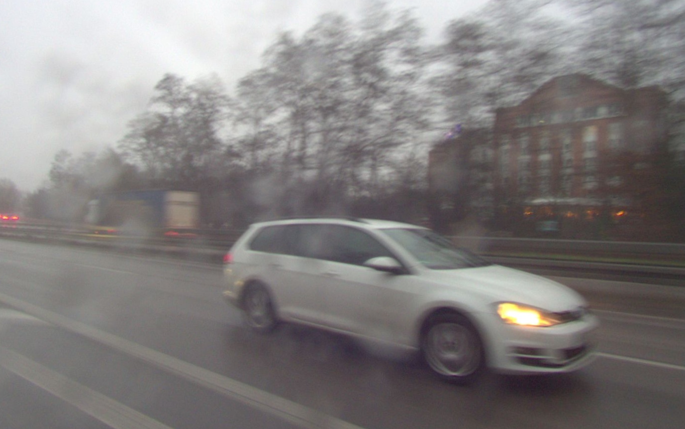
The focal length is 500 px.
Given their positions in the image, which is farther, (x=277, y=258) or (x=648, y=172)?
(x=648, y=172)

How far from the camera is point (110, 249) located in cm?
2348

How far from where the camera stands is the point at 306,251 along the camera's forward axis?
5.70 metres

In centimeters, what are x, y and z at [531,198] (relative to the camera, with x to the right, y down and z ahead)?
(1215, -104, 3324)

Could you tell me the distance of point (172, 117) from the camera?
58.9m

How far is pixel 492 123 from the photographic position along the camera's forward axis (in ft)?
122

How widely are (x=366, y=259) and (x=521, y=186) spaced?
97.7ft

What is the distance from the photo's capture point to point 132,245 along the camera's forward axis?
72.9 ft

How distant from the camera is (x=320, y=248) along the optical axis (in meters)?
5.70

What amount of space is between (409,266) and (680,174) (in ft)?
98.7

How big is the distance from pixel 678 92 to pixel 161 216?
3480 cm

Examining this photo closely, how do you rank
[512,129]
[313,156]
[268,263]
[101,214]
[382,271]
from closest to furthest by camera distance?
[382,271] → [268,263] → [512,129] → [313,156] → [101,214]

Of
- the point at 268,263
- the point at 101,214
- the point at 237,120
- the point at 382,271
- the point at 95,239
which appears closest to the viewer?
the point at 382,271

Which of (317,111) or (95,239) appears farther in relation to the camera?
(317,111)

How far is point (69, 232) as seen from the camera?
27710 millimetres

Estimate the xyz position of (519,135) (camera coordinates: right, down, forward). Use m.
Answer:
(10.08, -4.40, 29.44)

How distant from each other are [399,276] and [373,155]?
101ft

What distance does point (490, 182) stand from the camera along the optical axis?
128 ft

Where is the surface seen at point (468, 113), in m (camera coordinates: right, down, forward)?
(8.60, -6.73, 34.80)

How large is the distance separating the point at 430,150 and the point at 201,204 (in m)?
18.3

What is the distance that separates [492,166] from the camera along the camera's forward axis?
31.4 metres

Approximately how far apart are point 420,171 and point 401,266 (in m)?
34.4
